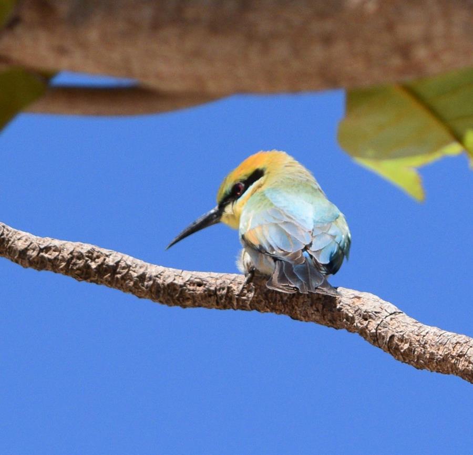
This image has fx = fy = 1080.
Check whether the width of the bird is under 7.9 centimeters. yes
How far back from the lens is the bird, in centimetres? roughly 54.6 centimeters
